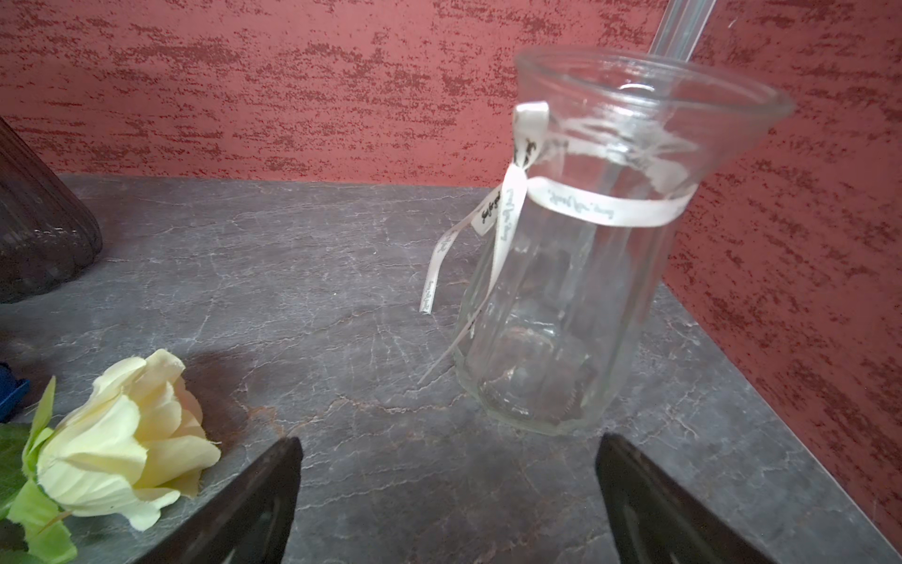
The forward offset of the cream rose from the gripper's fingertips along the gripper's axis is 0.021 m.
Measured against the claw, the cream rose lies left.
